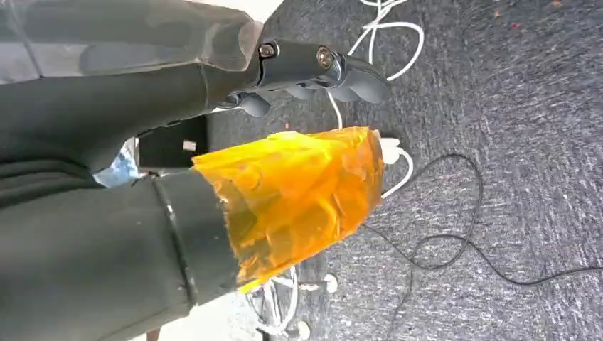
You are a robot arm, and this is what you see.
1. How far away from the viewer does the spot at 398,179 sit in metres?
0.670 m.
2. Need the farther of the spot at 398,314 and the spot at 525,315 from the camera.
The spot at 398,314.
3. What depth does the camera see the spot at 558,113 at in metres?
0.456 m.
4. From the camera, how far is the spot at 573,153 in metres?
0.442 m.
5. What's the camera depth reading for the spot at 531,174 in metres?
0.482 m.
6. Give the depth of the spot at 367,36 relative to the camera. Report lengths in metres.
0.742 m.
